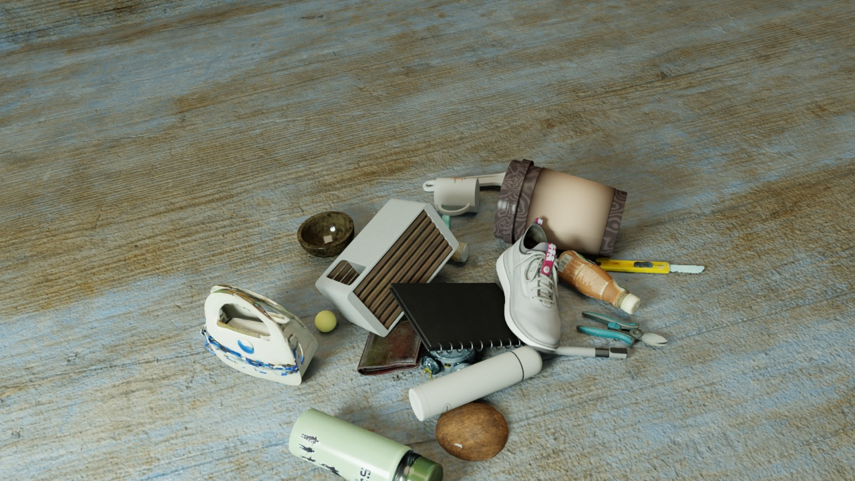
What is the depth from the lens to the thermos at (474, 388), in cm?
98.1
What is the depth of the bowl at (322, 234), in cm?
130.8
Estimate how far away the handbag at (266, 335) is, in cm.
103.6
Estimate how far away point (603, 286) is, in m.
1.09
